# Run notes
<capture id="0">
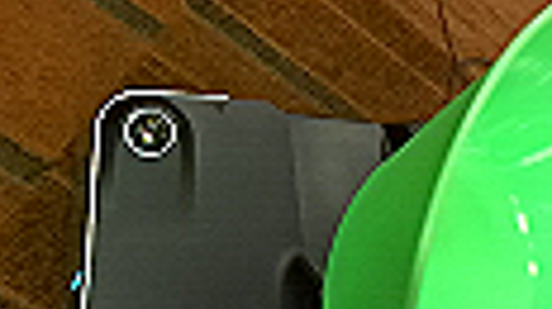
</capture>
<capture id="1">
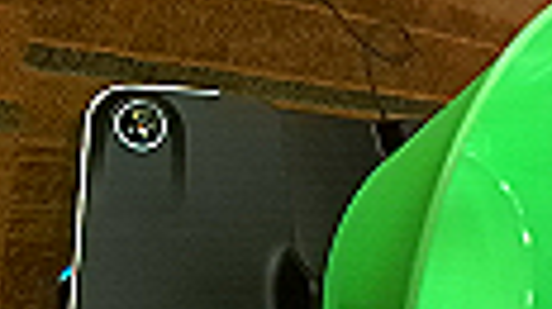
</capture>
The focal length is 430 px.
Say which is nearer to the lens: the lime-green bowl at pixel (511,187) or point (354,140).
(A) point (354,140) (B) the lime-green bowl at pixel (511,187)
(B)
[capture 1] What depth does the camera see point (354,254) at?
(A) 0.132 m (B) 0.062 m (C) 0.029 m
(A)
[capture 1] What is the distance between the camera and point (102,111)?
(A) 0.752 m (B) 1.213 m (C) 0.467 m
(C)
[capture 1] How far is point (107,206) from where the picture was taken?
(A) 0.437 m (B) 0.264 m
(A)
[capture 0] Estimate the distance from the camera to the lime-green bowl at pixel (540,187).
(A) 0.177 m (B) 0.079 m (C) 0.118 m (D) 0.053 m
(A)
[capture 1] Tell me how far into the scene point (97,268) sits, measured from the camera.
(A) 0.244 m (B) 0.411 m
(B)
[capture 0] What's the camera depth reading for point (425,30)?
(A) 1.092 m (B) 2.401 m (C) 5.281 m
(A)
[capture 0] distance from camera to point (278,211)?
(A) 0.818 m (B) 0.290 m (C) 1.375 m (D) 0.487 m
(D)
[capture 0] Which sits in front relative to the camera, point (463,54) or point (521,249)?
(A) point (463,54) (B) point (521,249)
(B)
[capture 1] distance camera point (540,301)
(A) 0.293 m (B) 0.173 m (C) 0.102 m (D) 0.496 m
(B)
